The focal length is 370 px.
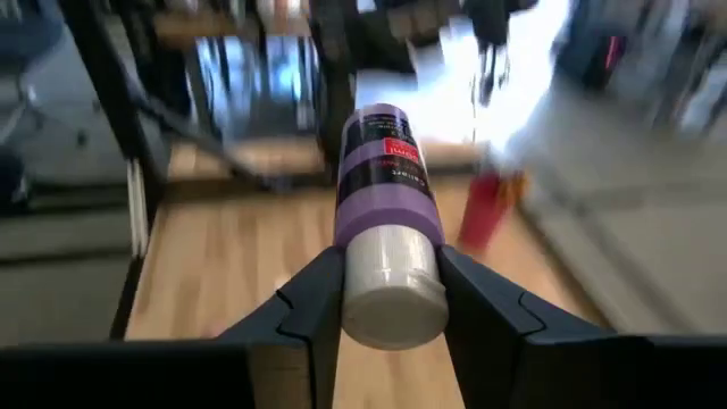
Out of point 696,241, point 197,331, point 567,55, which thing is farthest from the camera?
point 567,55

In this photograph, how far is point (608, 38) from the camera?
2939 millimetres

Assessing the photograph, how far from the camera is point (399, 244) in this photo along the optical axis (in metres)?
0.092

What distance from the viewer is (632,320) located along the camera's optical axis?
1.596 meters

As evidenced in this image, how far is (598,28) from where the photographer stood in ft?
9.889

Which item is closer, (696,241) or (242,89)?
(696,241)

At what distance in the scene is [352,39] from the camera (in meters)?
0.276

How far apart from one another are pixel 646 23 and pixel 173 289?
12.925ft

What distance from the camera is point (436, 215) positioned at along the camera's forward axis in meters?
0.107

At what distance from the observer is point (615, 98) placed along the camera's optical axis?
128.65 inches

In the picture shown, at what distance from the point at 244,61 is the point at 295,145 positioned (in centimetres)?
235.3

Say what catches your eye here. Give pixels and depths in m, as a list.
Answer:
- white cap (393, 284): 0.083 m

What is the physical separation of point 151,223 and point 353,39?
587mm

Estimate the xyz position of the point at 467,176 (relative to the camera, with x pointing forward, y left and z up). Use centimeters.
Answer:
(86.6, -24.7, 5.8)

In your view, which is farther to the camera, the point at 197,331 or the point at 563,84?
the point at 563,84

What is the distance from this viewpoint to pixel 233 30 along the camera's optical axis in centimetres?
147.6

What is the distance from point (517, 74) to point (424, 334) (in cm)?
386.4

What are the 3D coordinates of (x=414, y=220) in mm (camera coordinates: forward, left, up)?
(99, -14, -5)
